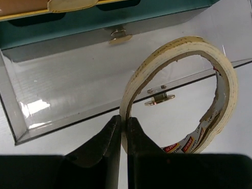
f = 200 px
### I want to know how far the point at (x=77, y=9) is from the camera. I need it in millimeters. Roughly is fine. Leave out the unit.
159

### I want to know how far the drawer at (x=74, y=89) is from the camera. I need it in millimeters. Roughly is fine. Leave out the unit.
341

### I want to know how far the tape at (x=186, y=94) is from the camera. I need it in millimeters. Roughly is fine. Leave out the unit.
409

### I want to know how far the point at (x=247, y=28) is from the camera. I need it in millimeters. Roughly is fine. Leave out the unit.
466

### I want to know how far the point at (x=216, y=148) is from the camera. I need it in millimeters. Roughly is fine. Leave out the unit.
431

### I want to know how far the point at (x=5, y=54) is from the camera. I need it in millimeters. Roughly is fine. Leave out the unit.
247

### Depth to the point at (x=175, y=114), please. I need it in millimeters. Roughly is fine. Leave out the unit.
401

